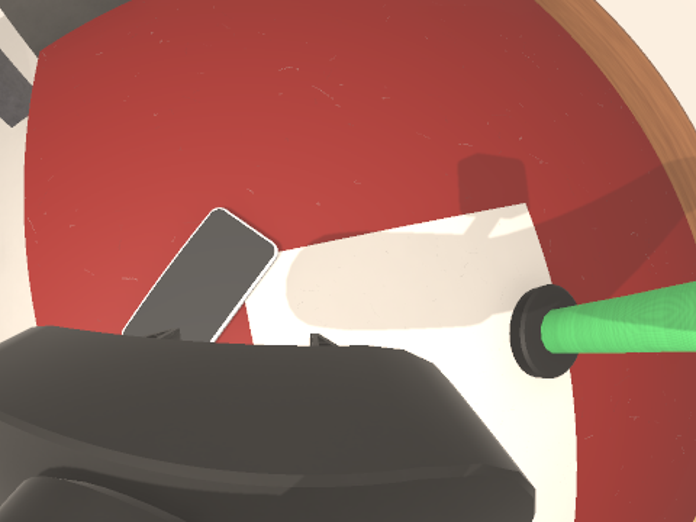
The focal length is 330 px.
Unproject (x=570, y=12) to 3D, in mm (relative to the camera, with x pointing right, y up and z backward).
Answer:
(485, 502, -425)

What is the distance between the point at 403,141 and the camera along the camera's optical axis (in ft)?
1.02

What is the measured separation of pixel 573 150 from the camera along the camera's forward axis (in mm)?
356

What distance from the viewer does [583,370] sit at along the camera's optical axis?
0.926 ft

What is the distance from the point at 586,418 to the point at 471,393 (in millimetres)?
173

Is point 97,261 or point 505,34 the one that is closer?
point 97,261

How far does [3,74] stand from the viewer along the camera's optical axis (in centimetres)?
77.5

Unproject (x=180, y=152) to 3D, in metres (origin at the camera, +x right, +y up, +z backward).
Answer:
(-0.162, 0.108, -0.277)

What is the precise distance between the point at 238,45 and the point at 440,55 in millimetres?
257

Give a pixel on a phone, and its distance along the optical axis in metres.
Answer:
(206, 280), 0.243 metres

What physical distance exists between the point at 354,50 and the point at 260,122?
16.0 cm

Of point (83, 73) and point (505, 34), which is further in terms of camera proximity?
point (505, 34)

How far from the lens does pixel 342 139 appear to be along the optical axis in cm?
30.2

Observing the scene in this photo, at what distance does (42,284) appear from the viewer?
0.22 m

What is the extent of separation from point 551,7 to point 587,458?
2.630 ft

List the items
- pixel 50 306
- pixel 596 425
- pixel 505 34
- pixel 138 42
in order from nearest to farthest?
pixel 50 306, pixel 596 425, pixel 138 42, pixel 505 34

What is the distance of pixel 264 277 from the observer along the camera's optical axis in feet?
0.85

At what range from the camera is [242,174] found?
0.916 ft
